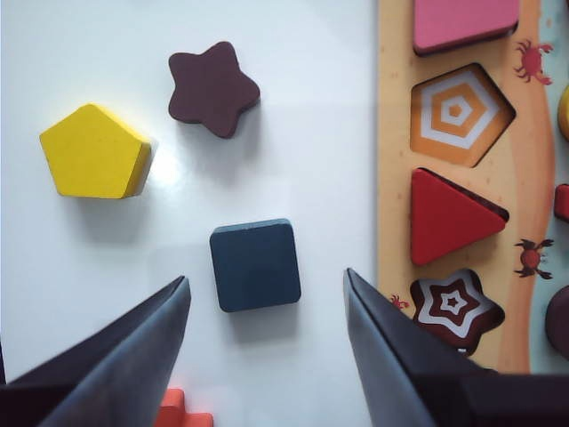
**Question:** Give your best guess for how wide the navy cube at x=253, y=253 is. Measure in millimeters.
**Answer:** 33 millimeters

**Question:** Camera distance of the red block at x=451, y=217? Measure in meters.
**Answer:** 0.158 meters

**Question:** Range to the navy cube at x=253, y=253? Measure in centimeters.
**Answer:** 16.2 centimeters

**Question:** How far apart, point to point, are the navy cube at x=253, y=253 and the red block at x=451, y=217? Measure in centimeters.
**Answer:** 7.9 centimeters

